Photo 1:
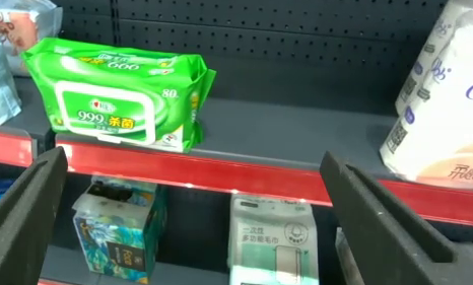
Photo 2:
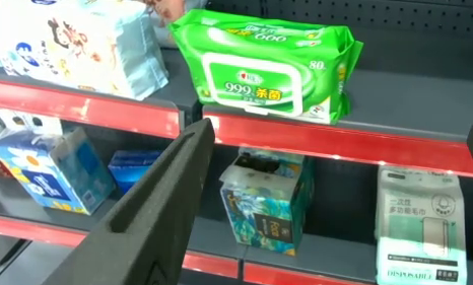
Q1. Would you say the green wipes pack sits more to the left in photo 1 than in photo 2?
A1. Yes.

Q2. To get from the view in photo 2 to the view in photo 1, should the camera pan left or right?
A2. Right.

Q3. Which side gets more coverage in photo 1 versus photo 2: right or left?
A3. Right.

